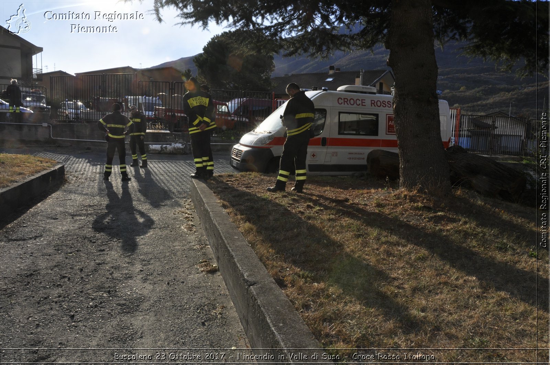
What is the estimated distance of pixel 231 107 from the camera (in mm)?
18781

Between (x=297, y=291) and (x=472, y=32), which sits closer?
(x=297, y=291)

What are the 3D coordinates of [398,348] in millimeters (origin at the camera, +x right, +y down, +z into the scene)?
(730, 981, 2516)

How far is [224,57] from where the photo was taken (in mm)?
39625

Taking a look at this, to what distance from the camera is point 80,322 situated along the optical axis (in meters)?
3.29

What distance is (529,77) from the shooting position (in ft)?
28.1

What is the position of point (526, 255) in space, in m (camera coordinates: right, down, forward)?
(2.42, 0.70, 4.09)

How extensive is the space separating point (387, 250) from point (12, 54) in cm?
4515

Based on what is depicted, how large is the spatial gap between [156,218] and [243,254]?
3.12 metres

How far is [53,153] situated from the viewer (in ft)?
50.2

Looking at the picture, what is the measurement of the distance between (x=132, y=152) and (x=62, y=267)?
28.3 feet

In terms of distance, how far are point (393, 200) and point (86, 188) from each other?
6.34 m

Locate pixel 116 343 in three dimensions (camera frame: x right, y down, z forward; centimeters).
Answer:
(-112, 114, 302)

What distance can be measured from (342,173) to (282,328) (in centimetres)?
841

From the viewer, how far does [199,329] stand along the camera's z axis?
3.25m

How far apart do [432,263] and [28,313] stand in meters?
3.41

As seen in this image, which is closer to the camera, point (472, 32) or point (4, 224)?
point (4, 224)

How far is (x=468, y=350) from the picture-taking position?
2.49 metres

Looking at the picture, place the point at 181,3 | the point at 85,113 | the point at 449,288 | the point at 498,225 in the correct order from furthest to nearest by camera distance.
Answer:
1. the point at 85,113
2. the point at 181,3
3. the point at 498,225
4. the point at 449,288

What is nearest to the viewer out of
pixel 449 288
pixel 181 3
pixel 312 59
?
pixel 449 288

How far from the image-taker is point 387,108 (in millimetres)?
11383

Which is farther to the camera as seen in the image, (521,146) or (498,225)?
(521,146)

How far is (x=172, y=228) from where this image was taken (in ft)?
20.0
